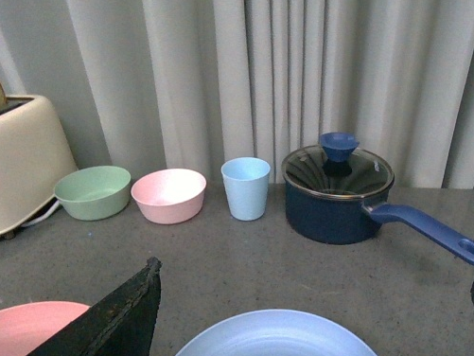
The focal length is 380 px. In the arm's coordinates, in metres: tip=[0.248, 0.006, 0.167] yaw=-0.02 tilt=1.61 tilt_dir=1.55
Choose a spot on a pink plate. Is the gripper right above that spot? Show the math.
Pink plate: at (11, 331)
Going straight down, the gripper lands: below the image
Gap right in the image ~ -0.298 m
Gap up in the image ~ 0.197 m
Image right, in the arm's axes = (cos(yaw), sin(yaw)) = (cos(-0.02), sin(-0.02)) = (1.000, -0.020)
Image up, in the arm's axes = (-sin(yaw), cos(yaw)) = (0.020, 1.000)
Move = gap right * image right + gap up * image up = -0.298 * (1.000, -0.020) + 0.197 * (0.020, 1.000) = (-0.294, 0.203) m
New position = tip + move = (0.248, 0.006) + (-0.294, 0.203) = (-0.046, 0.209) m
Length of the move = sqrt((-0.294)**2 + 0.203**2) = 0.357 m
Lined up (within 0.02 m)? 0.357 >= 0.02, so no
